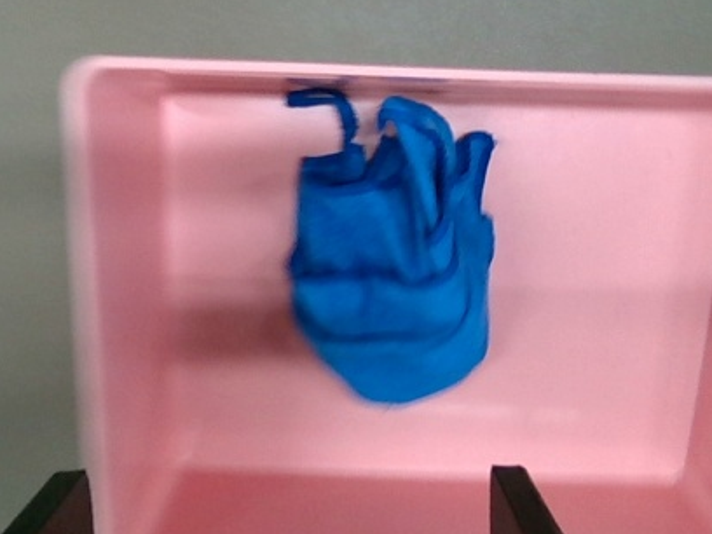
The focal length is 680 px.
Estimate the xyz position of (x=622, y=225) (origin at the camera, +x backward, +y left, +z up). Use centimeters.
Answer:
(-36.3, -14.2, 2.2)

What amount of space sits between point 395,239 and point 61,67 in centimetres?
19.1

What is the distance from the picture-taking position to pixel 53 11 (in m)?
0.326

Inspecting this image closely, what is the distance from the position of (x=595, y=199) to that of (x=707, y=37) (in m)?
0.096

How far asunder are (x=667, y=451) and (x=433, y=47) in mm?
267

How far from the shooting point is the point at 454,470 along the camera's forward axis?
402 millimetres

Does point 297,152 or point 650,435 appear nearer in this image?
point 297,152

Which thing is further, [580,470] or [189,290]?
[580,470]

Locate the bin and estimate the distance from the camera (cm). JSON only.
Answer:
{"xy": [107, 337], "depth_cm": 28.8}

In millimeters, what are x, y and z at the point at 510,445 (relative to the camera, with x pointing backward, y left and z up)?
(-398, -89, -103)

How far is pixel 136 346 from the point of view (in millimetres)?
325

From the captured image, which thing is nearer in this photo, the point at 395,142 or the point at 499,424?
the point at 395,142

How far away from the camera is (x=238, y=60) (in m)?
0.335

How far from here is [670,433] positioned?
1.305ft

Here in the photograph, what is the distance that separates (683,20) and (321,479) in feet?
1.023

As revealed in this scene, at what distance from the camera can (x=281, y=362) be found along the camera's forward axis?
38.2cm

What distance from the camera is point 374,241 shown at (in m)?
0.327

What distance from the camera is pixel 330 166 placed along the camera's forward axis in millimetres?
341
